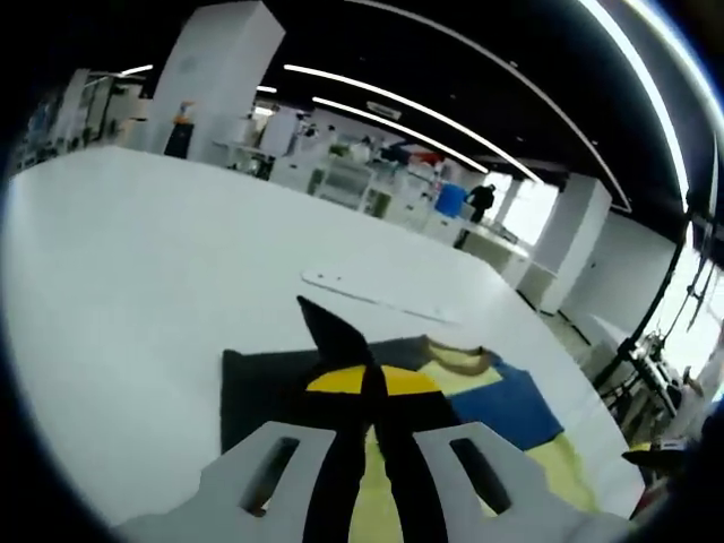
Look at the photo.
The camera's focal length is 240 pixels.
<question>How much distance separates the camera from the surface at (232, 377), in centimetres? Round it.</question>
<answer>18 cm</answer>
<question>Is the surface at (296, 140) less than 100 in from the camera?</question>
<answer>Yes</answer>
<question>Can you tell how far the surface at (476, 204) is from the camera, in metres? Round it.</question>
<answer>4.17 m</answer>
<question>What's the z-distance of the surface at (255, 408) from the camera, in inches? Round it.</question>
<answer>6 in</answer>
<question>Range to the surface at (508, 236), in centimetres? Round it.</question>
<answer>389 cm</answer>
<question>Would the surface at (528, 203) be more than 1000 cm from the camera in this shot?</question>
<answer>No</answer>
